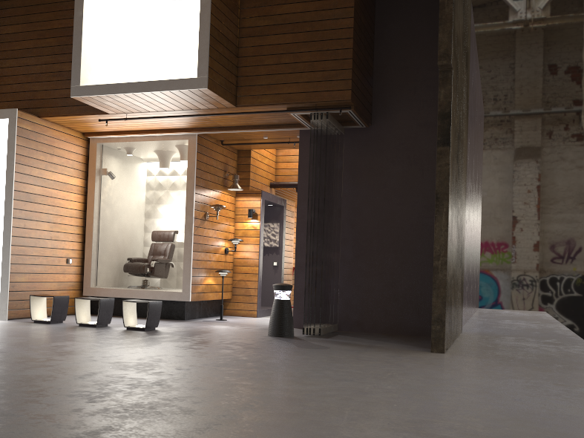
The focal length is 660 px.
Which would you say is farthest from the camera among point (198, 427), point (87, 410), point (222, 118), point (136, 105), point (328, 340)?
point (222, 118)

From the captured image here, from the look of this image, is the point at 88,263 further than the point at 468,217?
No

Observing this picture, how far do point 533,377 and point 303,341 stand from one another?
117 inches

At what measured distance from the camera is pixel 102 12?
9205 mm

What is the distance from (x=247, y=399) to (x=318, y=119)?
211 inches

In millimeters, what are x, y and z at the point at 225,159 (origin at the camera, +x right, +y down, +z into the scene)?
(-1185, -1055, 11682)

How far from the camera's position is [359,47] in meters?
8.99

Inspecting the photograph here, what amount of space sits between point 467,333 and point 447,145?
3.82 metres

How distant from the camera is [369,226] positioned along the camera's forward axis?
9744 millimetres

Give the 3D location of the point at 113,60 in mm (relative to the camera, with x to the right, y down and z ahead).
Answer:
(-2562, -2265, 9463)

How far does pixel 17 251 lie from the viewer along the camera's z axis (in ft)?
31.3

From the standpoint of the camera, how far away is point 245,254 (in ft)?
39.4

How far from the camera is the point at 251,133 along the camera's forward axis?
35.2ft

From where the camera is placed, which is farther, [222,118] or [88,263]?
[88,263]

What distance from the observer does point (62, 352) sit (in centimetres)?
610

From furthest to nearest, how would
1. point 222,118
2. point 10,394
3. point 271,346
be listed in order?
1. point 222,118
2. point 271,346
3. point 10,394

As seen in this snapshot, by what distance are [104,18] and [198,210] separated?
321 centimetres

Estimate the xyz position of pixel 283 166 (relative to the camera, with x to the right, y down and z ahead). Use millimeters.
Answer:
(-168, -1057, 13410)

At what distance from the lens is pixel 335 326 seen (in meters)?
9.36

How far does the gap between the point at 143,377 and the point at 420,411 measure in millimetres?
2106

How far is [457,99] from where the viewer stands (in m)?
8.37

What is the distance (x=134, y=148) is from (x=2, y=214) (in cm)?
277

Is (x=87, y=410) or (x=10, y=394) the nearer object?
(x=87, y=410)
